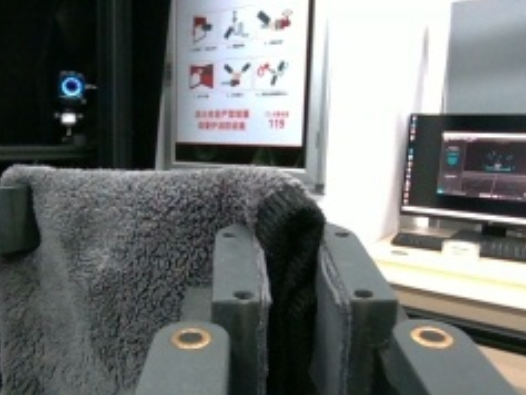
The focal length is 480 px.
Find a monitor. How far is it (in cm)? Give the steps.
Pixel: (504, 171)
Opposite edges: (513, 116), (513, 227)
Size in the image = 227 - 116 = 111 px
Real size: about 35.2 cm
Distance = focal length * real size / size in the image = 480 * 35.2 / 111 = 152.2 cm
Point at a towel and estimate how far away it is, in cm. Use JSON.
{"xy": [92, 291], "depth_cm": 14.5}
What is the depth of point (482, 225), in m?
1.70
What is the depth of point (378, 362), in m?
0.07
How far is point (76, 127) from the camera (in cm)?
151.1
